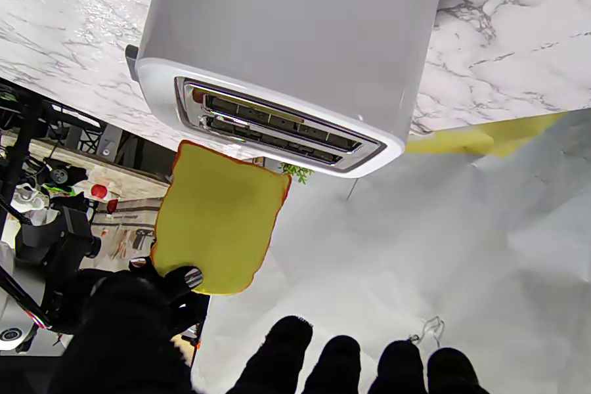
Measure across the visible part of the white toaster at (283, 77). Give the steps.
True size: about 21.7 cm
Edge pixels: (136, 77), (420, 77)
Size in pixels = 420 - 136 = 284 px
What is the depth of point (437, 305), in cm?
82.3
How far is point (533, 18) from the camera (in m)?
0.34
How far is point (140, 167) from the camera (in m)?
1.70
